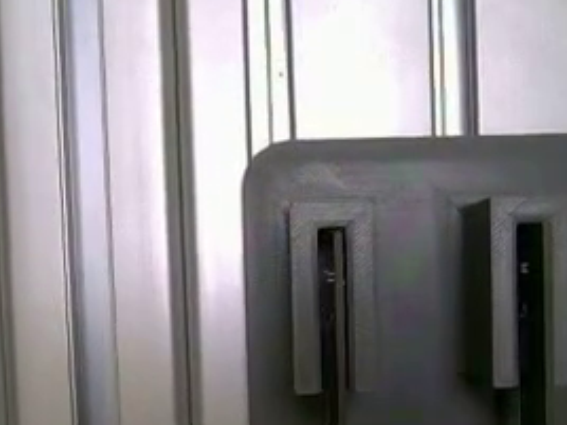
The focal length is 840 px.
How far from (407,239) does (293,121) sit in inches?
1.39

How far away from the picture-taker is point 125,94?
0.597 ft

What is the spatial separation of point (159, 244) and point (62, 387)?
0.122 feet

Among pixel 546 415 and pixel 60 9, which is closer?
pixel 546 415

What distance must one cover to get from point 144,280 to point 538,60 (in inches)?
3.79

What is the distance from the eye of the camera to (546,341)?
0.489 feet

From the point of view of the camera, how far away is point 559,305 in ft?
0.492

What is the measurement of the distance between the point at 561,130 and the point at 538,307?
0.047 meters

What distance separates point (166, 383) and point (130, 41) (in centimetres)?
7.3

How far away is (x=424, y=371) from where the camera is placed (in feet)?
0.559

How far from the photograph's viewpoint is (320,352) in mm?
157

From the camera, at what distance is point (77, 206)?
18.0 centimetres

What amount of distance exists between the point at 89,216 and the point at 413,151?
7.0 centimetres

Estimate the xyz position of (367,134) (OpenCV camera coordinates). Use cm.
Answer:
(1.8, -1.6, 18.1)

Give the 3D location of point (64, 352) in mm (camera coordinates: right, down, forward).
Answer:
(-47, 30, 176)

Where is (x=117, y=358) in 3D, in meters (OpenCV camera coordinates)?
(-0.036, 0.031, 0.176)

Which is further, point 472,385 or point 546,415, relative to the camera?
point 472,385

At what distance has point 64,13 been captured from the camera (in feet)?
0.608

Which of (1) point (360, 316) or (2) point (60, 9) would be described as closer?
(1) point (360, 316)

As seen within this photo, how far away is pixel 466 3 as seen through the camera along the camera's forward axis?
187 mm

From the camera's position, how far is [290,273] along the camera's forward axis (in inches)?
6.48
